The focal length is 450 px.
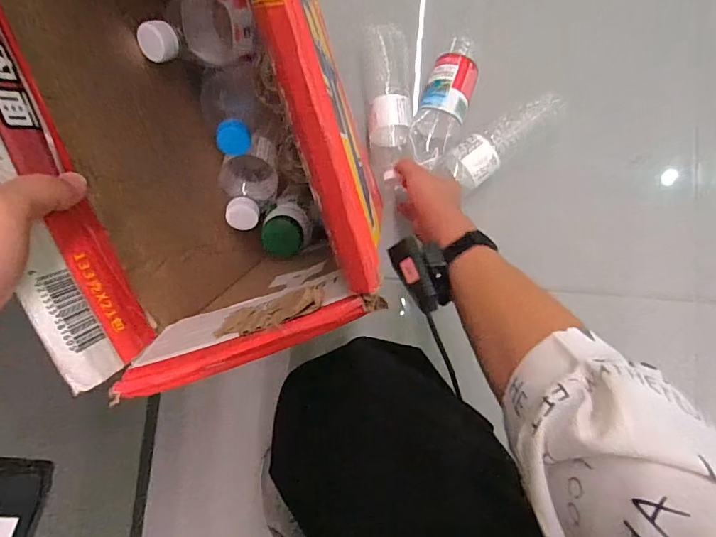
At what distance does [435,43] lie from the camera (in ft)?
2.40

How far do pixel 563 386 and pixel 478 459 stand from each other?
15.0 cm

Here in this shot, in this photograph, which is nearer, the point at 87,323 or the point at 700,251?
the point at 87,323

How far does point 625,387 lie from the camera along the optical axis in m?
0.24

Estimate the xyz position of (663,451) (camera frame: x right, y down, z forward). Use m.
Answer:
(0.143, 0.086, 0.212)

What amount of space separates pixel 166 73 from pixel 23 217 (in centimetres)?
27.9

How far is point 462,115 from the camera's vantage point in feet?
1.97

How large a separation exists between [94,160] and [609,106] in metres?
0.61

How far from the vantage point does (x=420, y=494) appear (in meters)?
0.39

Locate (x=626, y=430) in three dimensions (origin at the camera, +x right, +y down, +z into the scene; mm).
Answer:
(132, 80, 222)

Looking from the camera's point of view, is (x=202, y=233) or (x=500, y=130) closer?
(x=202, y=233)

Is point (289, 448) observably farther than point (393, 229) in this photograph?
No

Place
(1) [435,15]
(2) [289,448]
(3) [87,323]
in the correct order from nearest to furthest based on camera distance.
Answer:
1. (3) [87,323]
2. (2) [289,448]
3. (1) [435,15]

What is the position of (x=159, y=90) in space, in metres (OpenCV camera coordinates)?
(-0.180, -0.162, 0.411)

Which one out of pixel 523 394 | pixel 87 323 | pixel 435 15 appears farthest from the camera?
pixel 435 15

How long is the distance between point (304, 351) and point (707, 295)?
22.15 inches

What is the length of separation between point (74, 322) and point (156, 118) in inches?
8.99

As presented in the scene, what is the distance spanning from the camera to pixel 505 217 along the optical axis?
706 mm

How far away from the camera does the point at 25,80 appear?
0.804ft

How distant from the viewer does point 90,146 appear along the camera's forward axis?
0.29 m

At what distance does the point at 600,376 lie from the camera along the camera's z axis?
0.848 ft

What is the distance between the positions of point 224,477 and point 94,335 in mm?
458

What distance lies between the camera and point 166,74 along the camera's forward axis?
0.43 metres
